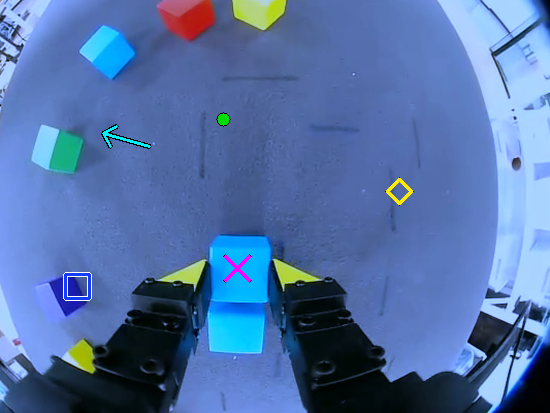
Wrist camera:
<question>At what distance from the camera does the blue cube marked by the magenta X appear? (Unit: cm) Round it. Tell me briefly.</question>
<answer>About 10 cm.</answer>
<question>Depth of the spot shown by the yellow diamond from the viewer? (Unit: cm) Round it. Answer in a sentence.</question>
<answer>I'd estimate 14 cm.</answer>
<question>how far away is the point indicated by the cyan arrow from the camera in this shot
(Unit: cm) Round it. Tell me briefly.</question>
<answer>Maybe 12 cm.</answer>
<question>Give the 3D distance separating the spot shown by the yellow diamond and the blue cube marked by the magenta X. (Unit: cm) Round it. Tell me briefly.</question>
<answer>Approximately 12 cm.</answer>
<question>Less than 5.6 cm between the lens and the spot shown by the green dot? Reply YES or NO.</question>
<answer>NO</answer>
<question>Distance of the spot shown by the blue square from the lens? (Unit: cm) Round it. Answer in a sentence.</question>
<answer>The camera is 11 cm from the spot shown by the blue square.</answer>
